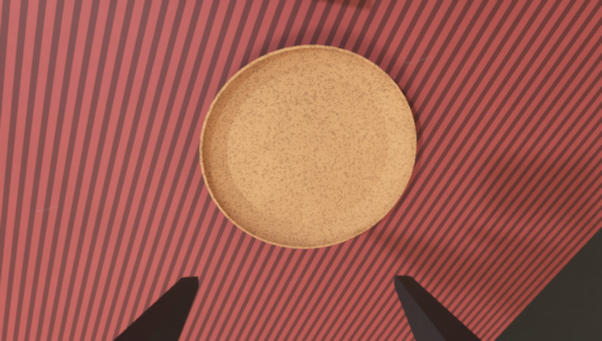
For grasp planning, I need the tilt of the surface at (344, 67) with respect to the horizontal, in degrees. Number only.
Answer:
29
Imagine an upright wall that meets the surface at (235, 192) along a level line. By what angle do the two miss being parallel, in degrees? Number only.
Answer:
65
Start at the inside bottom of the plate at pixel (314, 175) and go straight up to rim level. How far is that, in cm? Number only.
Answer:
1.1
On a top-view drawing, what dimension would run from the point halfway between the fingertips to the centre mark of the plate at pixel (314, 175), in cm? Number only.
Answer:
1.7
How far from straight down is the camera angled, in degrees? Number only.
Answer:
25
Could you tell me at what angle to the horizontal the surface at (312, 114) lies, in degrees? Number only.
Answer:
0
